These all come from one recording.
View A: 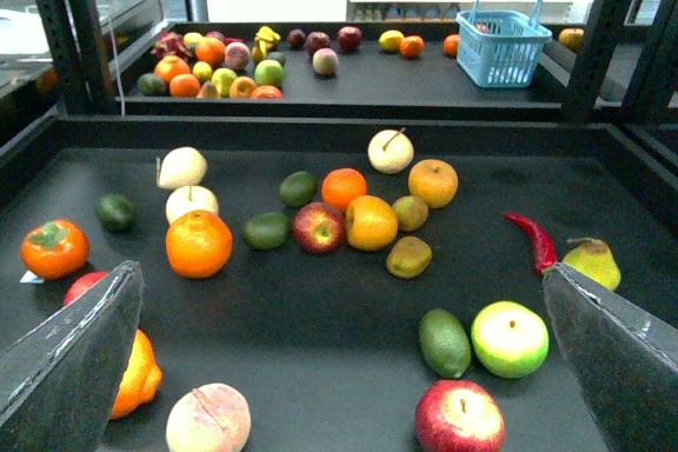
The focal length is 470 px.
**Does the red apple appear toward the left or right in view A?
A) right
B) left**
A

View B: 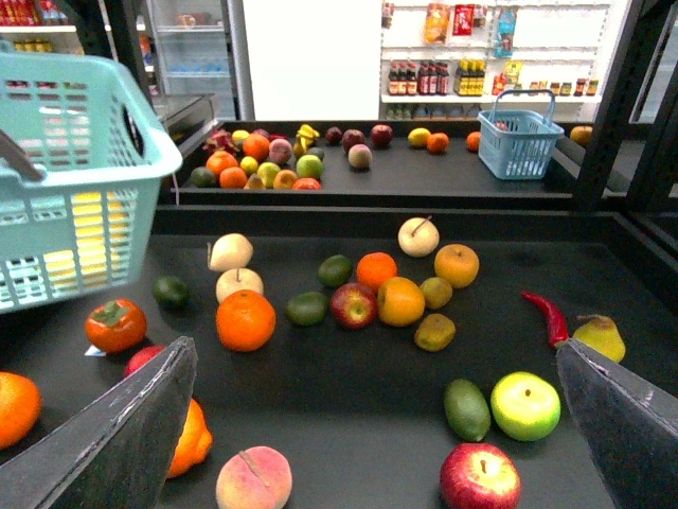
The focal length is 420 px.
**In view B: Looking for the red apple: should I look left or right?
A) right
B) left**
A

